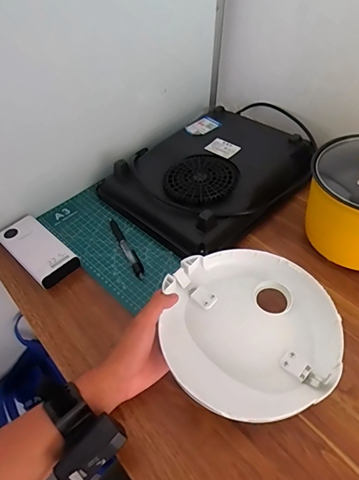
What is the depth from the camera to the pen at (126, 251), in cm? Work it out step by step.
Opposite edges: (111, 219), (142, 277)
True span across the line of sight: about 10.6 cm
Span in pixels = sqrt((142 - 111)^2 + (277 - 219)^2) = 66 px
Focal length: about 370 px
Depth = focal length * true span / span in pixels = 370 * 10.6 / 66 = 59.4 cm
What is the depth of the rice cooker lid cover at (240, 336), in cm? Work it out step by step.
Opposite edges: (157, 333), (343, 333)
True span across the line of sight: about 21.9 cm
Span in pixels = 343 - 157 = 186 px
Depth = focal length * true span / span in pixels = 370 * 21.9 / 186 = 43.6 cm
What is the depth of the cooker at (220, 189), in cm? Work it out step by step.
Opposite edges: (132, 222), (306, 127)
True span across the line of sight: about 35.3 cm
Span in pixels = sqrt((306 - 132)^2 + (222 - 127)^2) = 198 px
Depth = focal length * true span / span in pixels = 370 * 35.3 / 198 = 66.0 cm
